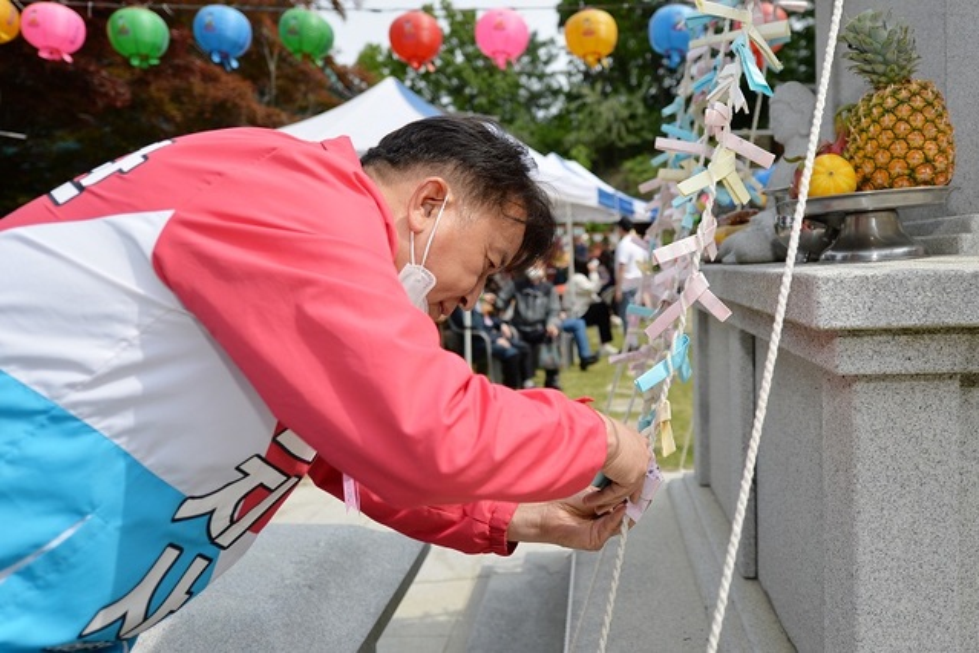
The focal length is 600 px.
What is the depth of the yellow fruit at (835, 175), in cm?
97.5
